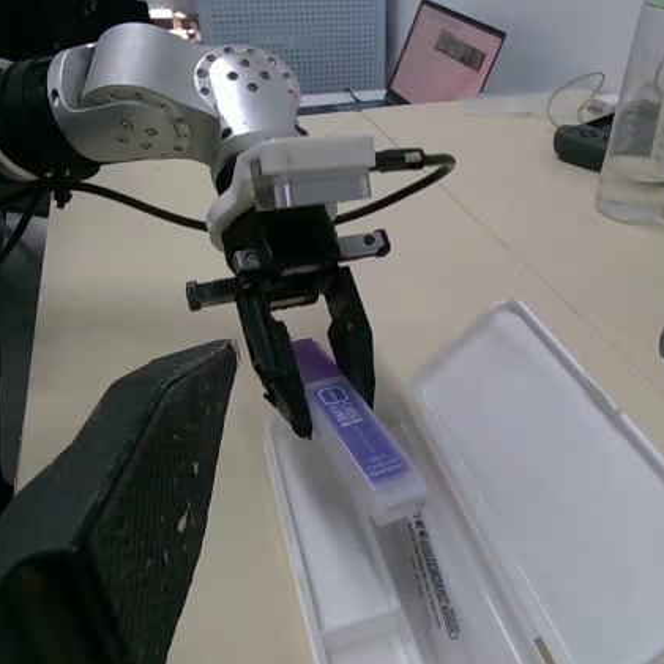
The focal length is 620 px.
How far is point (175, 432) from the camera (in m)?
0.08
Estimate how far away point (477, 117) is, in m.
0.84
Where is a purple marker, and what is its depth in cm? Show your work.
Location: (388, 489)
Endpoints: (325, 450), (372, 413)
Apparent size = √((372 − 325)² + (450 − 413)²) = 60 px
True size ≈ 2.6 cm
Distance from the camera = focal length × true size ÷ apparent size = 620 × 2.6 ÷ 60 = 26.9 cm
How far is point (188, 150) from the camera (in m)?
0.32
